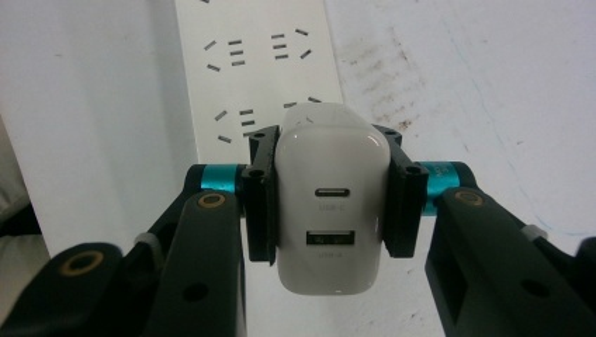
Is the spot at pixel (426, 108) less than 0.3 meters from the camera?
Yep.

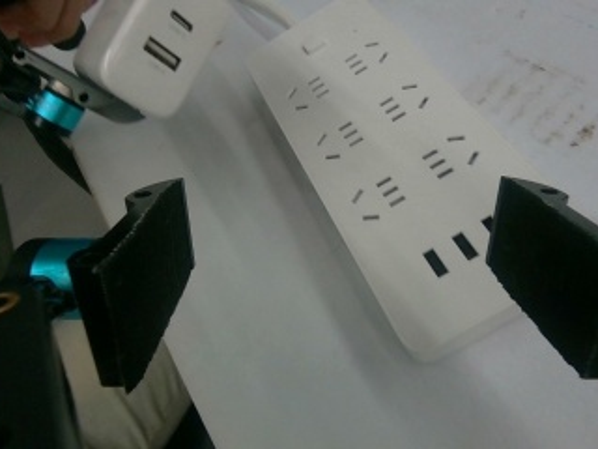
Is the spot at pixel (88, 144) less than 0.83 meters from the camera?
Yep.

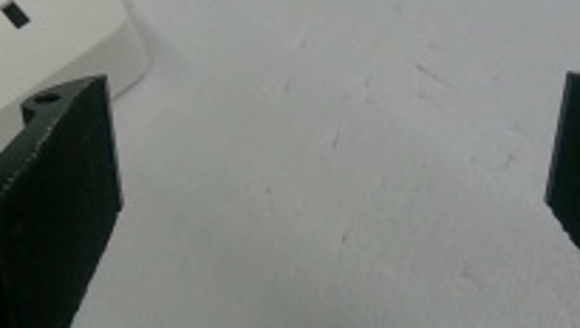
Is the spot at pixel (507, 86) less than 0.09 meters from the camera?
Nope.

